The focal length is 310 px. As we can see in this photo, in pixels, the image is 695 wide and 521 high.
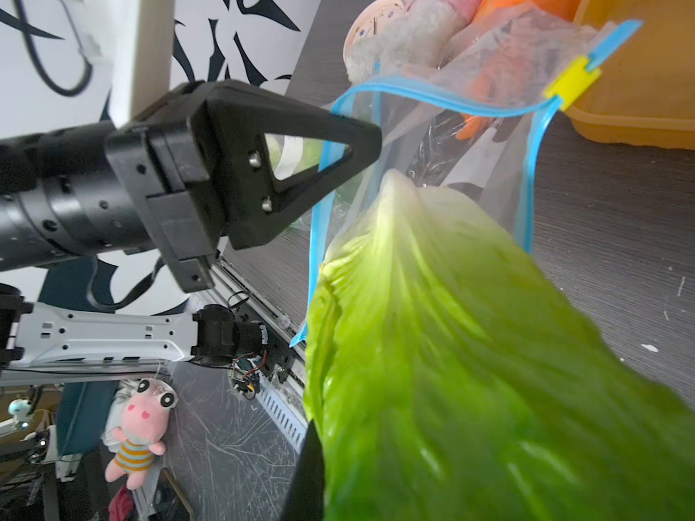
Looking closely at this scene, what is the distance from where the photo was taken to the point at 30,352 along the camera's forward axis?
0.340m

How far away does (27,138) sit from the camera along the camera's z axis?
0.133m

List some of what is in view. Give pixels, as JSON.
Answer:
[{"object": "yellow slider", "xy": [573, 80]}, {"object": "cabbage", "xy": [465, 362]}]

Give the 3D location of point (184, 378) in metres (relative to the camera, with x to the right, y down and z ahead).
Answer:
(-0.390, 0.261, 0.734)

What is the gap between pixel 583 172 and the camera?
333 millimetres

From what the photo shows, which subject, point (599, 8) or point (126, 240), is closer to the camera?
point (126, 240)

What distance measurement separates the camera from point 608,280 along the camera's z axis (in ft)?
1.003

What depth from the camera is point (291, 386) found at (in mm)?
528

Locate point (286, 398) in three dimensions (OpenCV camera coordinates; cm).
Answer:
(-10.5, 21.9, 52.9)

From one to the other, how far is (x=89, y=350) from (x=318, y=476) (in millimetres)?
447

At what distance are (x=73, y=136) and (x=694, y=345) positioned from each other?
446mm

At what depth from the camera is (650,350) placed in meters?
0.280

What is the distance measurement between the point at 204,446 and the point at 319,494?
71.5 cm

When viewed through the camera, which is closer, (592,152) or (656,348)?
(656,348)

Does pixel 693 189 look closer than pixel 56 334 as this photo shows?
Yes

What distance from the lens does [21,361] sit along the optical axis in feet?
1.105

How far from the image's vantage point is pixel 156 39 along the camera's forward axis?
0.384ft

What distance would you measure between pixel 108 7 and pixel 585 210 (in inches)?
15.63
